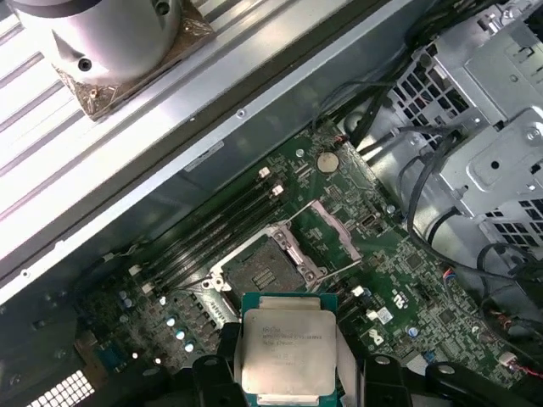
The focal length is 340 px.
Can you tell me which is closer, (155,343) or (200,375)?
(200,375)

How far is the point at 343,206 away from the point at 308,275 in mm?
73

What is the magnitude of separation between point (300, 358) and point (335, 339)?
0.018 m

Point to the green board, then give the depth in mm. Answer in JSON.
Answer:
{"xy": [406, 275], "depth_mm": 313}

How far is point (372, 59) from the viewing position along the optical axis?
0.911 ft

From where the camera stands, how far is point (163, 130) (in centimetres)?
35.3

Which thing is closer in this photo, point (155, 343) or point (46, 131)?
point (155, 343)

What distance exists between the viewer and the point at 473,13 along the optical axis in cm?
23.9

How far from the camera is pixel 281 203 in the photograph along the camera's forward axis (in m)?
0.310

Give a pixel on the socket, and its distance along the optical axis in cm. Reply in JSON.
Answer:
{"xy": [264, 269], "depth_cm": 31.2}

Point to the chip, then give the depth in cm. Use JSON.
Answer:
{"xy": [285, 347], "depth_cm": 15.3}

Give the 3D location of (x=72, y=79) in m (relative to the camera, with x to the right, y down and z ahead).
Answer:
(-0.202, -0.131, 0.342)

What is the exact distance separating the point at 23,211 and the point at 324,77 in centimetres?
33.1

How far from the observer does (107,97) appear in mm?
346

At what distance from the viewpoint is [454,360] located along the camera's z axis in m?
0.306

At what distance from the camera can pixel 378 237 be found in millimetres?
316

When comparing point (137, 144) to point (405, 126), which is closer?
point (405, 126)

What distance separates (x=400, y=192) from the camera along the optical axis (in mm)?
330

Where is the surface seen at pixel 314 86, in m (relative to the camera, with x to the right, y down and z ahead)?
(0.031, -0.084, 0.235)

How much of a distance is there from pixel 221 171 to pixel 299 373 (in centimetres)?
17.1
